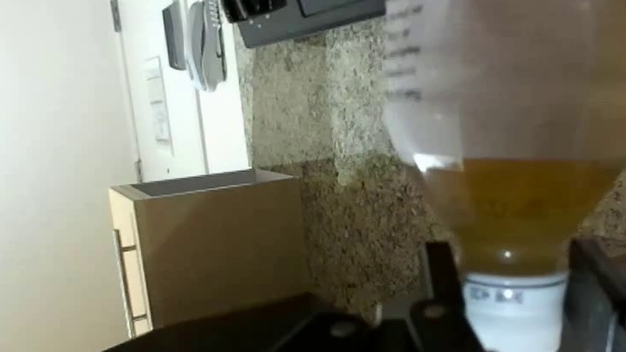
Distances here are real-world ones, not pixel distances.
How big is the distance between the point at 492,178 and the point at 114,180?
105.77 inches

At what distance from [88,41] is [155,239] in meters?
1.710

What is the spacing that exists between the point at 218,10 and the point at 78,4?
1305mm

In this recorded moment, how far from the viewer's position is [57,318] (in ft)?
8.669

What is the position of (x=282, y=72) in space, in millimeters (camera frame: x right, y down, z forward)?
(-53, -191, 1207)

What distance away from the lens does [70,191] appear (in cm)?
262.7

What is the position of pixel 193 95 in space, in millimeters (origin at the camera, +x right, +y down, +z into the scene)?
(-315, -214, 1791)

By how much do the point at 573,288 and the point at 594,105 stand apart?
5.0 centimetres

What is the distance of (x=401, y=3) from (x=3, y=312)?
274.6cm

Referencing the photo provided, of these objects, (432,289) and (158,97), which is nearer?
(432,289)

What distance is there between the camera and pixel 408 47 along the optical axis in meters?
0.144

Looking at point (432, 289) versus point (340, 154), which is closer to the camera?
point (432, 289)

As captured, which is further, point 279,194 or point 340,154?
point 279,194

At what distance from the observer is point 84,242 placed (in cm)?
266.4

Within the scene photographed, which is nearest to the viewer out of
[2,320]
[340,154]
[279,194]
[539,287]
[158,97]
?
[539,287]

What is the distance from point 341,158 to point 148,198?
0.338 m

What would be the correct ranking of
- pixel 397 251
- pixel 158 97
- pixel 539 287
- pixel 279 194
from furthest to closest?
pixel 158 97 > pixel 279 194 > pixel 397 251 > pixel 539 287

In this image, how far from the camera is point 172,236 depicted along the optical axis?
3.722 feet

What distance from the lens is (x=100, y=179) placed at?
8.760ft

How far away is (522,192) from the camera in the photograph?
0.136 meters

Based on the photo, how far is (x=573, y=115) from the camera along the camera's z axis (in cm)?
12.9

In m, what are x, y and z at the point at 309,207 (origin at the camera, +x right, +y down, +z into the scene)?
(-0.005, 0.059, 1.183)

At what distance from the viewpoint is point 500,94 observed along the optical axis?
13.1 centimetres
